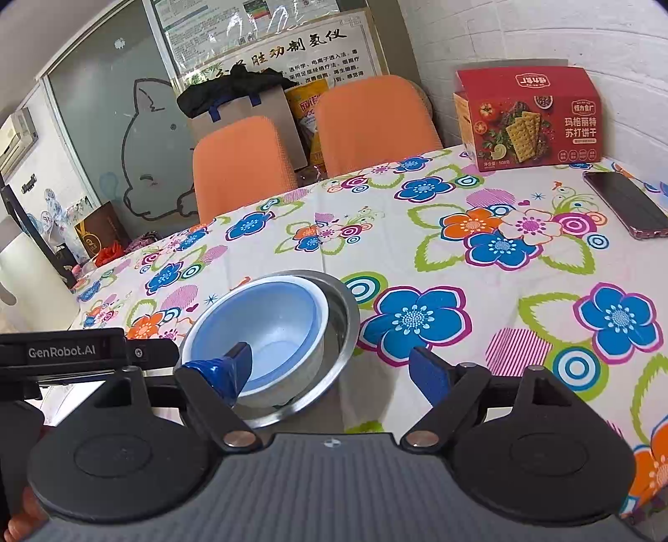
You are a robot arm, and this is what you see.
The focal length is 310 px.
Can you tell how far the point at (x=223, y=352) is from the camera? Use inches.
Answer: 9.4 inches
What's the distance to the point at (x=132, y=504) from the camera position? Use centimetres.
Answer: 3.2 centimetres
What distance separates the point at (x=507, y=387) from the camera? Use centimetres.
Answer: 8.1 centimetres
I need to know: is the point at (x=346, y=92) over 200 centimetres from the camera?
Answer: No
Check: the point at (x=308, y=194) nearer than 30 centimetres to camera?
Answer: No
